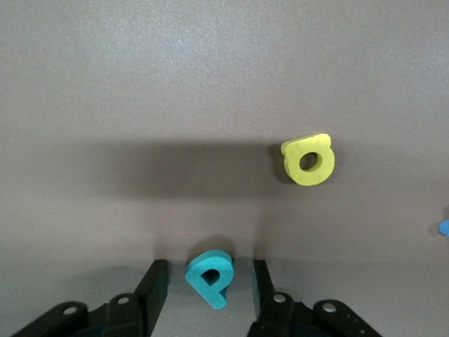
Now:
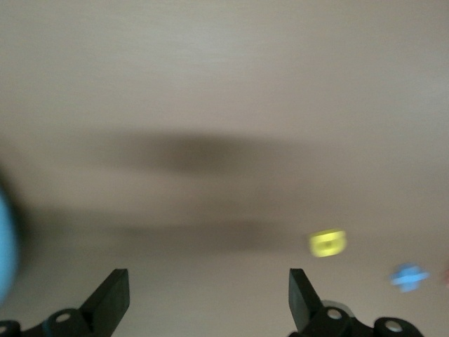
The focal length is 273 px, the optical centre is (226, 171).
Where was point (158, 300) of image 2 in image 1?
[10, 280]
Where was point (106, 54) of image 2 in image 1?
out of view
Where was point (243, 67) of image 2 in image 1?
out of view
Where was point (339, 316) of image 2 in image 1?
on the gripper
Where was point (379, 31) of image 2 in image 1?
out of view
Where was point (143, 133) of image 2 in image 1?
out of view
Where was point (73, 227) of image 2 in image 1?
out of view
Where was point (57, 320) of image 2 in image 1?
on the gripper
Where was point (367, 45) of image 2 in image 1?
out of view
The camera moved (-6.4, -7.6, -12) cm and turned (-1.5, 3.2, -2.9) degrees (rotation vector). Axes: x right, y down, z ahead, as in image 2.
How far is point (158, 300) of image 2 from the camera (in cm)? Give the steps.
Match in image 1: (10, 280)
Lens distortion: small
Without the rotation = (10, 280) rotated by (1.5, -3.2, 2.9) degrees = (-19, 265)
Shift in x = -19 - 158 = -177 px
Pixels from centre = -19 - 226 = -245 px
Depth = (focal length × move right - pixels from centre × move ahead) / shift = (273 × (-6.4) - (-245) × (-12)) / (-177) = (-1747.2 - 2940) / (-177) = -4687.2 / (-177) = 26.5 cm
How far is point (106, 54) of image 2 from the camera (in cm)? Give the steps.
Match in image 1: out of view, so can't triangulate
Estimated depth ≈ 20.3 cm
